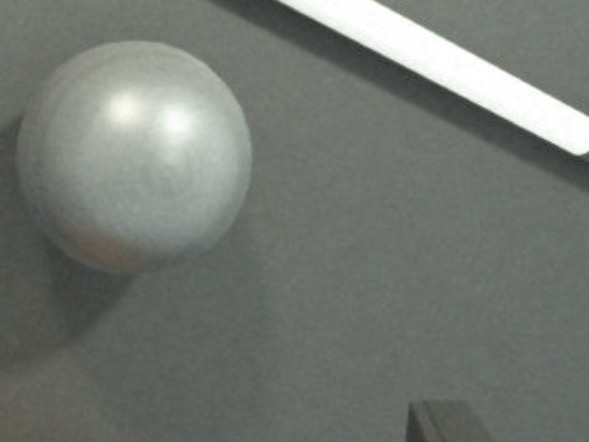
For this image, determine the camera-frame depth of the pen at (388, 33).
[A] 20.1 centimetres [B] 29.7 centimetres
A
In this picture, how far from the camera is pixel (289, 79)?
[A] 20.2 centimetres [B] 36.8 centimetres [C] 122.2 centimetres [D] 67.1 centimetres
A
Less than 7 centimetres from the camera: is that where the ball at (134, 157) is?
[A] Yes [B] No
B
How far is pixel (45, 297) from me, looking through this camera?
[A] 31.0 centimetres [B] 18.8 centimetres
B
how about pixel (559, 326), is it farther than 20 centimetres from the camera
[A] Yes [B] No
A
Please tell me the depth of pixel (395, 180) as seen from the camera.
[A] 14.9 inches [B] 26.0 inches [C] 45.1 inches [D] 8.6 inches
D
